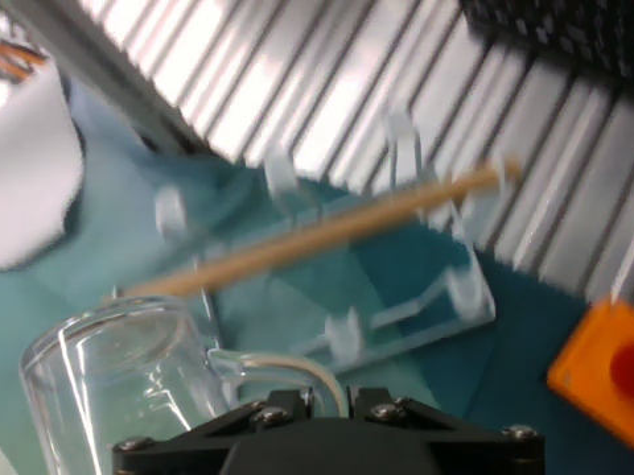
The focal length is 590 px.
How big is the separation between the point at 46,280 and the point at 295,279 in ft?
0.742

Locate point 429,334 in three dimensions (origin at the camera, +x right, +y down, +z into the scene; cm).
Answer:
(9.4, 8.1, 49.3)

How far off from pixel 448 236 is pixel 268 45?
25.1cm

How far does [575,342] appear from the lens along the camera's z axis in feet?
1.391

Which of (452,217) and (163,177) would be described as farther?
(163,177)

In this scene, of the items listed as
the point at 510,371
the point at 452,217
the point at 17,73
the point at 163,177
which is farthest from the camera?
the point at 17,73

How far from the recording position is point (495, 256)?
501 mm

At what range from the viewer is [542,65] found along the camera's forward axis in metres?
0.532

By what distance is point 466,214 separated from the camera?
513 millimetres

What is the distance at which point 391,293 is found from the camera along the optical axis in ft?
1.661

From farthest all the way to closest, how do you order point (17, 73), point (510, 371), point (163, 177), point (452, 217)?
1. point (17, 73)
2. point (163, 177)
3. point (452, 217)
4. point (510, 371)

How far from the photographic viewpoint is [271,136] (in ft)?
1.818

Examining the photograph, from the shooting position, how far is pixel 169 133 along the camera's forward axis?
0.472 m

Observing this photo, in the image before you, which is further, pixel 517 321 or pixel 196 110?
pixel 196 110

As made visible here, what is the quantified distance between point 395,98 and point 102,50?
10.73 inches

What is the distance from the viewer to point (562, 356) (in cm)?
43.5

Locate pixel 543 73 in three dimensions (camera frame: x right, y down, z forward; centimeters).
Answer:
(20.4, -14.8, 53.0)

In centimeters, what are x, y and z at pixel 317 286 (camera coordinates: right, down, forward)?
(0.1, 4.3, 51.6)

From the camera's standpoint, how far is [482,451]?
0.423 feet

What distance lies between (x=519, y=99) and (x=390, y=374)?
0.268m

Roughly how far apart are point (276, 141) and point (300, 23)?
0.122 m

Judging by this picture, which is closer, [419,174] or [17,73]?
[419,174]

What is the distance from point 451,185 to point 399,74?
0.248 m
